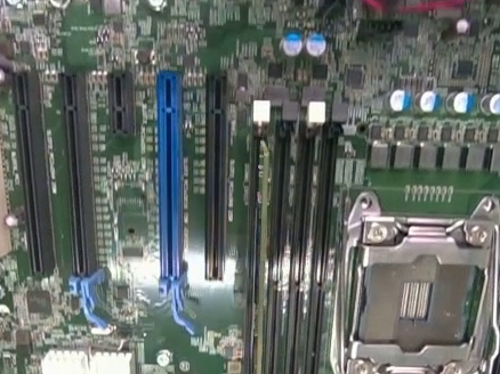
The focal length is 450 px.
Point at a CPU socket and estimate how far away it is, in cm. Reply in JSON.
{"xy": [416, 293], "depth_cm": 21.3}
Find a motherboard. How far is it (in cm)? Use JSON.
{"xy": [208, 176], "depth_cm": 20.0}
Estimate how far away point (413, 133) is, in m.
0.195
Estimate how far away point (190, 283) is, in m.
0.217
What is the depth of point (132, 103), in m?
0.193
